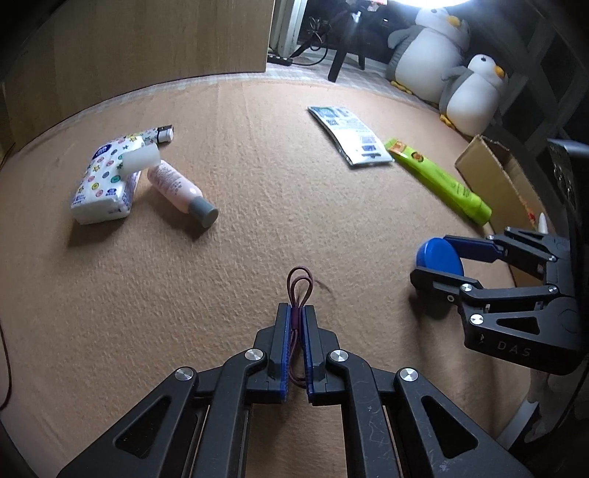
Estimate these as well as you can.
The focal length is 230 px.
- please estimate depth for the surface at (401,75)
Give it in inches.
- 13.8 inches.
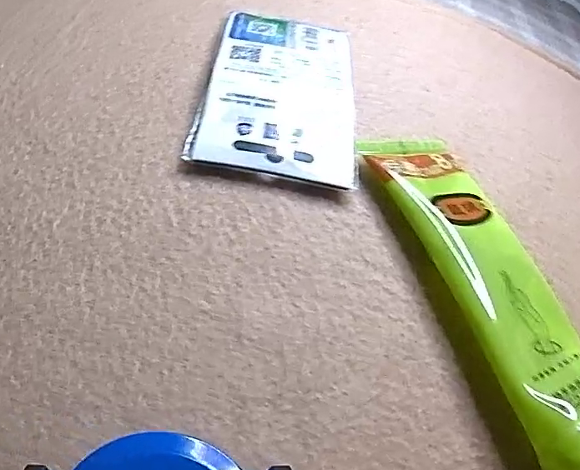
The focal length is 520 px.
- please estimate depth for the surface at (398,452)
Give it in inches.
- 5.3 inches.
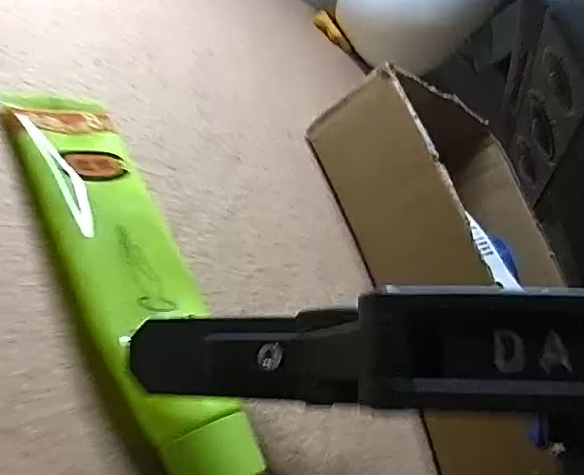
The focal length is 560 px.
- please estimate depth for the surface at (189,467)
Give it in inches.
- 5.7 inches.
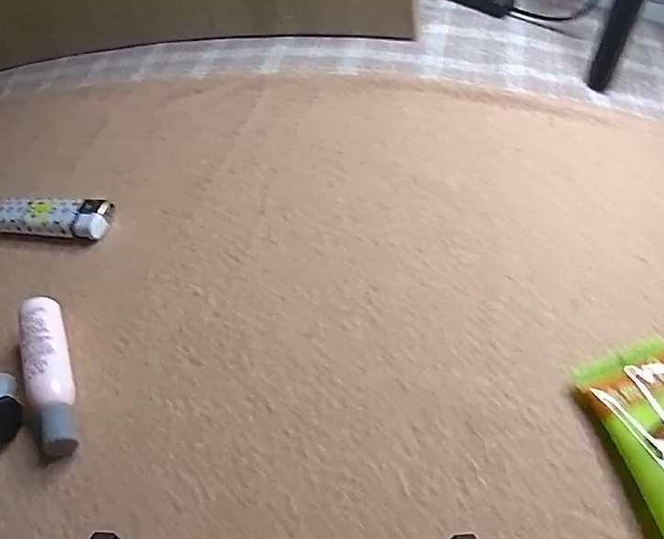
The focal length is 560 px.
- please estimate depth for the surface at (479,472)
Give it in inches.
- 6.9 inches.
